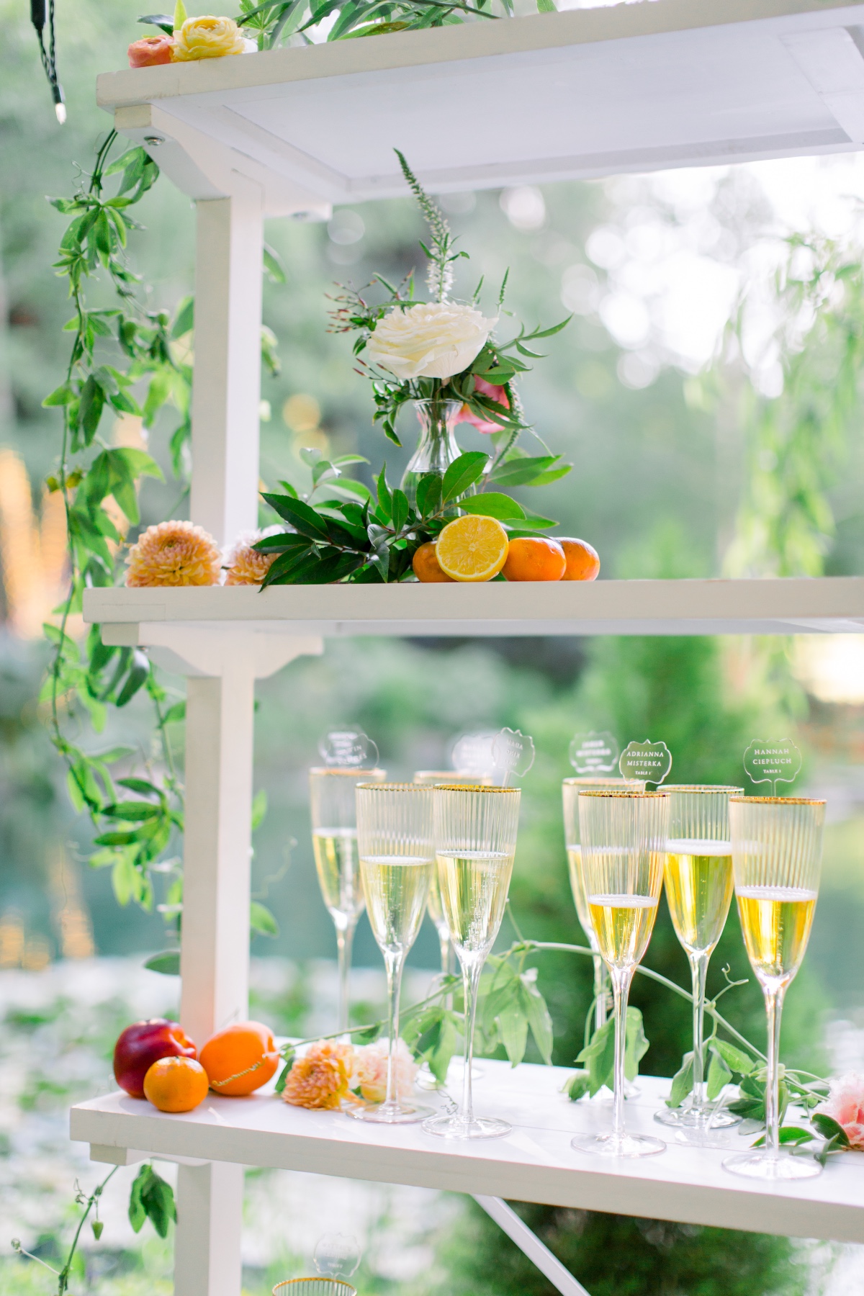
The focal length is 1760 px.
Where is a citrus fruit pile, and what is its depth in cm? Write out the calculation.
Location: (502, 555)
Edges: (417, 551), (599, 560)
Apparent size = √((599 − 417)² + (560 − 551)²) = 182 px
Real size ≈ 12.0 cm
Distance from the camera = focal length × real size ÷ apparent size = 1760 × 12.0 ÷ 182 = 116.0 cm
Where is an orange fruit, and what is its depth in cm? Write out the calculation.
Location: (240, 1058)
Edges: (210, 1083), (272, 1032)
Apparent size = √((272 − 210)² + (1083 − 1032)²) = 80 px
Real size ≈ 5.8 cm
Distance from the camera = focal length × real size ÷ apparent size = 1760 × 5.8 ÷ 80 = 127.6 cm
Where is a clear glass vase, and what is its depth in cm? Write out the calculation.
Location: (433, 442)
Edges: (412, 505), (447, 401)
Apparent size = √((447 − 412)² + (505 − 401)²) = 110 px
Real size ≈ 7.7 cm
Distance from the camera = focal length × real size ÷ apparent size = 1760 × 7.7 ÷ 110 = 123.2 cm
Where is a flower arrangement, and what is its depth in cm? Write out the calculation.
Location: (442, 395)
Edges: (376, 578), (465, 255)
Apparent size = √((465 − 376)² + (578 − 255)²) = 335 px
Real size ≈ 23.1 cm
Distance from the camera = focal length × real size ÷ apparent size = 1760 × 23.1 ÷ 335 = 121.4 cm
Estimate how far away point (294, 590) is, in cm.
118.7
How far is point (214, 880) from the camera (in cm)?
130.1
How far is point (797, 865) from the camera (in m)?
1.12
